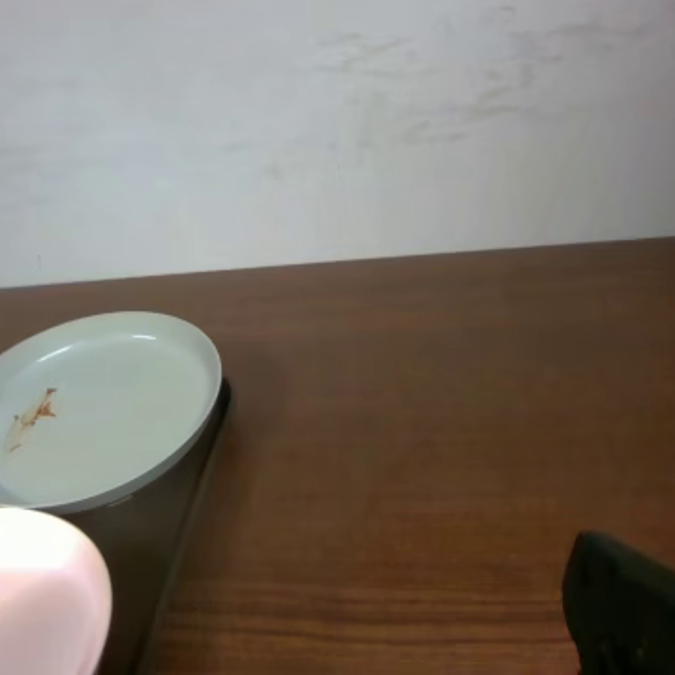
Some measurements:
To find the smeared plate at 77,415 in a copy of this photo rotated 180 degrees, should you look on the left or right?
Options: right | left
right

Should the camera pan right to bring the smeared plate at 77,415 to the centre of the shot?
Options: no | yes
no

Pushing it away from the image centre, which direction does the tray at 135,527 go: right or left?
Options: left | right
left

